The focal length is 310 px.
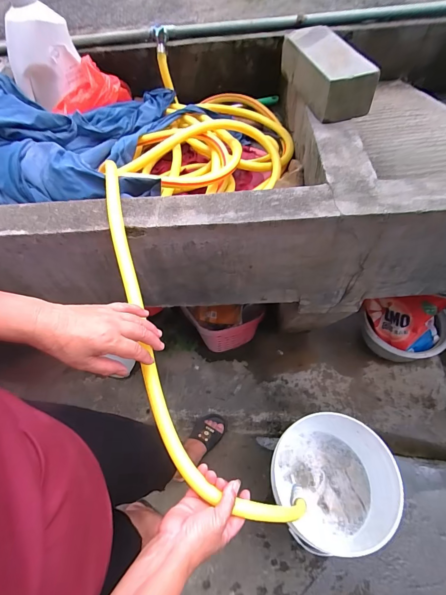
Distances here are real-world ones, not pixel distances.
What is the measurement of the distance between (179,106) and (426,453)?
134.4 centimetres

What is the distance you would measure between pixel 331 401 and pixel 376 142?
0.84m

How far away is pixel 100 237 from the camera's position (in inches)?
20.19

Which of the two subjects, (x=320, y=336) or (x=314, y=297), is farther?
(x=320, y=336)

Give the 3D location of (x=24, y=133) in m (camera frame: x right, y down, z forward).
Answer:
(-0.427, -0.353, 0.672)

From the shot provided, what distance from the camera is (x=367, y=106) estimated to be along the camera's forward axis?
0.59m

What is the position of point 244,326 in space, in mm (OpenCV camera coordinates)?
(73, 99, 1078)

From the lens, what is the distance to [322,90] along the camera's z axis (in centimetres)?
57.6

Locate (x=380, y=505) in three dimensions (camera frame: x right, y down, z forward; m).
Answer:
(0.432, 0.570, 0.855)

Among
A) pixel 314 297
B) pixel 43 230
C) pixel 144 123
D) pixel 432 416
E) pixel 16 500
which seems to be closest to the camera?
pixel 16 500

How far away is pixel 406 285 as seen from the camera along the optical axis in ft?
2.13

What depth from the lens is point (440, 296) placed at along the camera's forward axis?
934 millimetres

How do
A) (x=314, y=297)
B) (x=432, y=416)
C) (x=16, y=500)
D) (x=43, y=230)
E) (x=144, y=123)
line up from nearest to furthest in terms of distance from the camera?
(x=16, y=500) → (x=43, y=230) → (x=314, y=297) → (x=144, y=123) → (x=432, y=416)

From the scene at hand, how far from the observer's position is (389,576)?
0.89 m

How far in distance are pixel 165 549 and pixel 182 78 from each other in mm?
1249

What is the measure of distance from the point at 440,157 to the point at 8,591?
81.4 centimetres

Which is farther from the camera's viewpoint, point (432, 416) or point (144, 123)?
point (432, 416)

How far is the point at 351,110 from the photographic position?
1.923ft

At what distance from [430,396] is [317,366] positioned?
0.40 meters

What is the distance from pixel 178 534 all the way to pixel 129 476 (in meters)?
0.29

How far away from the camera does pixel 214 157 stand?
715 millimetres

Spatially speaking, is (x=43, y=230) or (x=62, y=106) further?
(x=62, y=106)

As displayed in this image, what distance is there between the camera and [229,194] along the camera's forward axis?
523 millimetres
